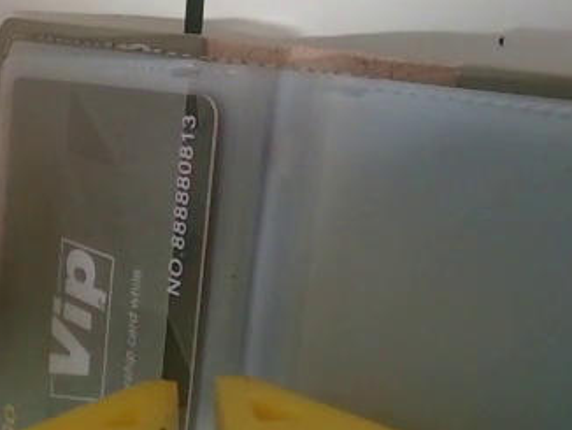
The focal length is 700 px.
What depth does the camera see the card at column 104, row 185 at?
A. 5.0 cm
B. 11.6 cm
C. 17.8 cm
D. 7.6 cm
B. 11.6 cm
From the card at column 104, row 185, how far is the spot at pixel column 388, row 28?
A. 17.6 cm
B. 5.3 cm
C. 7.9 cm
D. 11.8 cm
B. 5.3 cm
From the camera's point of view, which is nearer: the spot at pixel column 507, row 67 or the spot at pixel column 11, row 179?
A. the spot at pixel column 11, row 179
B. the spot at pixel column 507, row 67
B. the spot at pixel column 507, row 67
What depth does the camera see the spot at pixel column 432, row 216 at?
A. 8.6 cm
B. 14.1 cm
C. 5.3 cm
A. 8.6 cm
